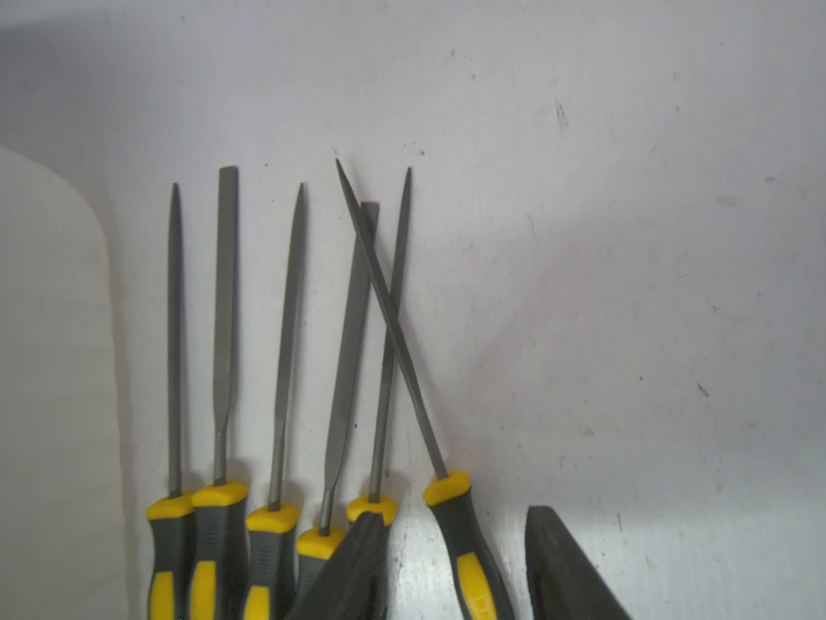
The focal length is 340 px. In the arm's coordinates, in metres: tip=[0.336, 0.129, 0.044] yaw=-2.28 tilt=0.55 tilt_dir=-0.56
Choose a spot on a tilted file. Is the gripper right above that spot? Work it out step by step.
Tilted file: pixel (470, 536)
Where the gripper would land: (449, 481)
Offset right in the picture ~ 0.007 m
Offset up in the picture ~ -0.016 m
Picture right, in the arm's axes = (cos(yaw), sin(yaw)) = (cos(-2.28), sin(-2.28)) = (-0.651, -0.759)
Picture up, in the arm's axes = (-sin(yaw), cos(yaw)) = (0.759, -0.651)
Move = offset right * picture right + offset up * picture up = 0.007 * (-0.651, -0.759) + (-0.016) * (0.759, -0.651) = (-0.017, 0.005) m
New position = tip + move = (0.336, 0.129) + (-0.017, 0.005) = (0.319, 0.134) m
Distance to move = sqrt((-0.017)**2 + 0.005**2) = 0.018 m
Lined up (within 0.02 m)? 0.018 < 0.02, so yes
